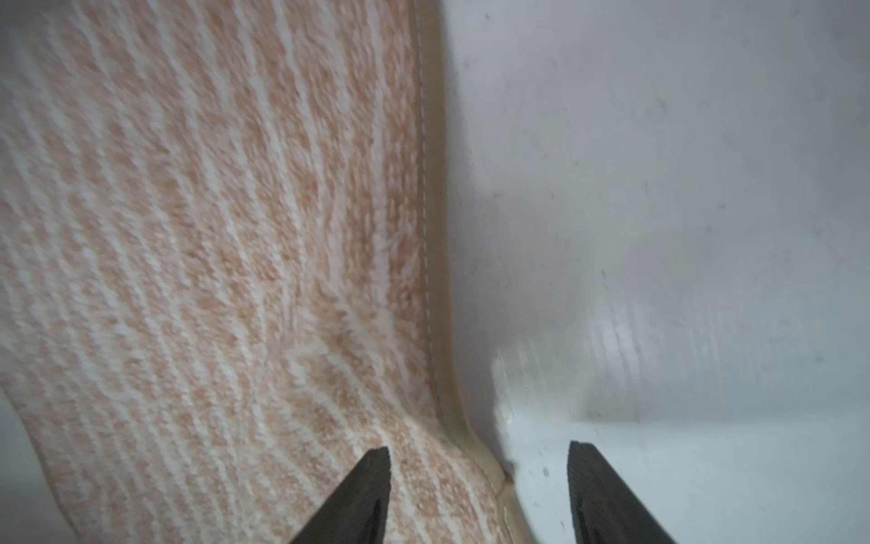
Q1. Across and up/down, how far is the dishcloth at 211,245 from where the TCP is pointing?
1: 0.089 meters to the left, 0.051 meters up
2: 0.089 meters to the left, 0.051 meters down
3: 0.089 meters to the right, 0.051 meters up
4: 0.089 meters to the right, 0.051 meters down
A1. 1

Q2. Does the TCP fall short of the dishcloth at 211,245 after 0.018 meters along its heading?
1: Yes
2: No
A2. 1

